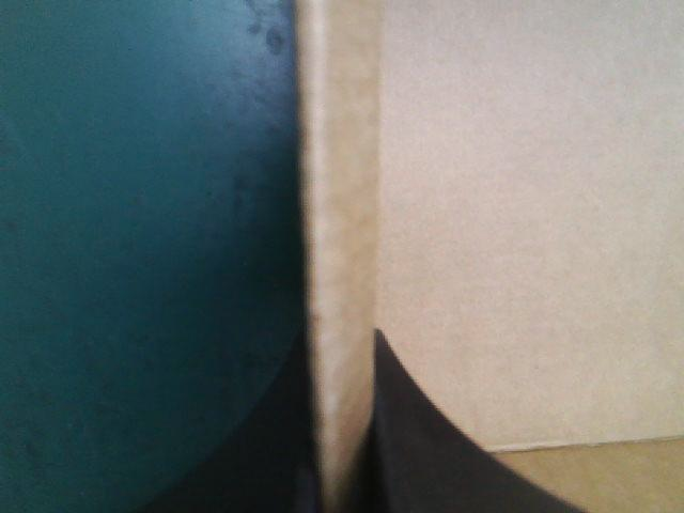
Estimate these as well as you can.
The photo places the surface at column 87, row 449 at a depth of 17.8 cm.
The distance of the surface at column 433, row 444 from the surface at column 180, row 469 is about 13.7 cm.
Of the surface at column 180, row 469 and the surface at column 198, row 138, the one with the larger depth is the surface at column 180, row 469.
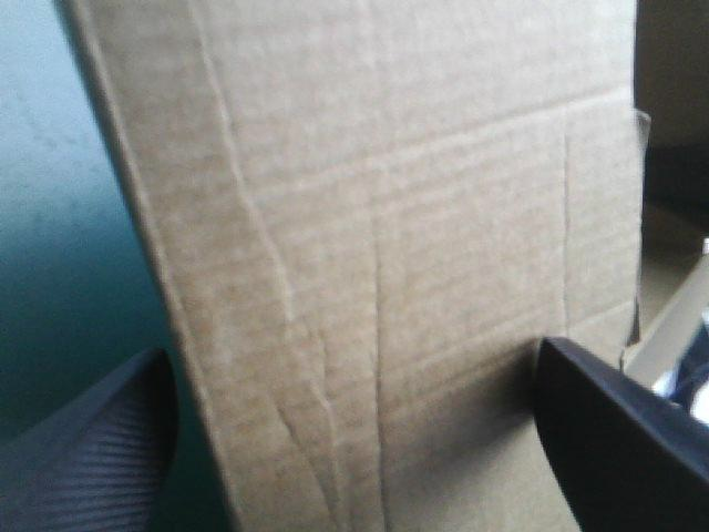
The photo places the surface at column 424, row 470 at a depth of 11.5 cm.
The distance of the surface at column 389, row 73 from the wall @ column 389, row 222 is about 2.5 cm.
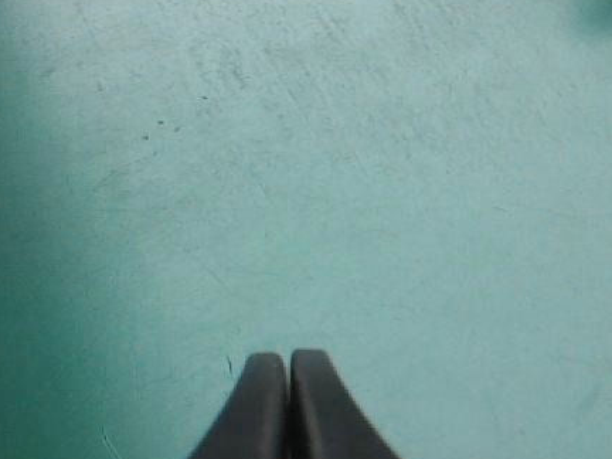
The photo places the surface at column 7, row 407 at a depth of 26.5 cm.
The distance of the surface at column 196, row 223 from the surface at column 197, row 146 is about 4.8 cm.
